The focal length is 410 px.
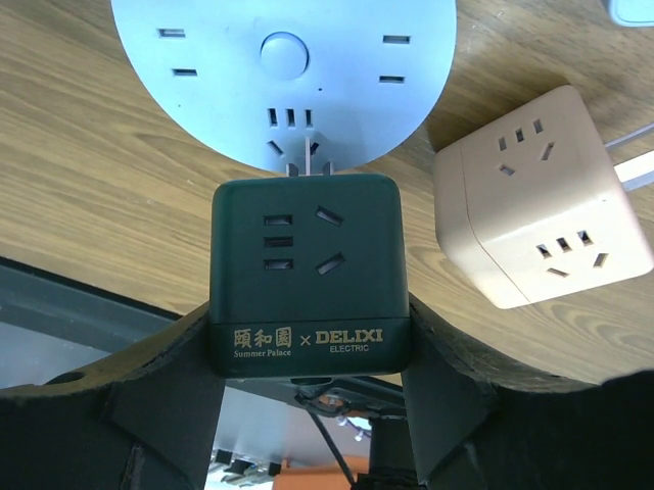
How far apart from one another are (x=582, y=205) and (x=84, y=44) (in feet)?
0.631

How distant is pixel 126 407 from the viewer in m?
0.071

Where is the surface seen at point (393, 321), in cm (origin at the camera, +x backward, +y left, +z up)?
(-11.0, -1.8, -2.0)

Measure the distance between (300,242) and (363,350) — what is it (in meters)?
0.034

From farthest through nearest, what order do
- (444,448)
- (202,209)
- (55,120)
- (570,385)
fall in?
1. (202,209)
2. (55,120)
3. (444,448)
4. (570,385)

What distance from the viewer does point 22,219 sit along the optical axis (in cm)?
26.5

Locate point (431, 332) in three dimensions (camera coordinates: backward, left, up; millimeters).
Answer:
(-101, -26, -21)

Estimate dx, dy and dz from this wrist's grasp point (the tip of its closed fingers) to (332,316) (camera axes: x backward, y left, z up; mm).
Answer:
(40, -6, 1)

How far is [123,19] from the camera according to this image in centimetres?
11.4

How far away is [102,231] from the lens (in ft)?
0.862

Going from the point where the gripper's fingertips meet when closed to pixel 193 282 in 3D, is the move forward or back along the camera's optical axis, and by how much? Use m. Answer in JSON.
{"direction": "forward", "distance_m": 0.149}

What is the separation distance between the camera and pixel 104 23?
153 millimetres

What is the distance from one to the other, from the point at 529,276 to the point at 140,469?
134 mm

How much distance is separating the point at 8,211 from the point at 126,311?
5.09 inches

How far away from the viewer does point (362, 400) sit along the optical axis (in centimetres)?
44.9

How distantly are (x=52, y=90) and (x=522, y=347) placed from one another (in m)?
0.337

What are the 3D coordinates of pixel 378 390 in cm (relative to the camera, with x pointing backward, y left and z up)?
(-44.6, -5.5, -15.8)

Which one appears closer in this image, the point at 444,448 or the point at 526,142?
the point at 444,448

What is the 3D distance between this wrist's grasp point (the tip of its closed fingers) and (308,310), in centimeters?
4.0

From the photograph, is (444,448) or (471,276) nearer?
(444,448)

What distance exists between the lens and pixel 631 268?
0.447ft

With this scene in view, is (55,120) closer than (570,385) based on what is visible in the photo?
No

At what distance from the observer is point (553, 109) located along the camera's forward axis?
0.138 metres

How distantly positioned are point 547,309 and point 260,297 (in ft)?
0.739

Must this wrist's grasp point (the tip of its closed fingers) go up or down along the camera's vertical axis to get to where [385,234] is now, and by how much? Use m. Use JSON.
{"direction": "up", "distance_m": 0.023}

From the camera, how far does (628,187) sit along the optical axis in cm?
14.1

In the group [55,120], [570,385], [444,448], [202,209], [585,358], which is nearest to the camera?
[570,385]
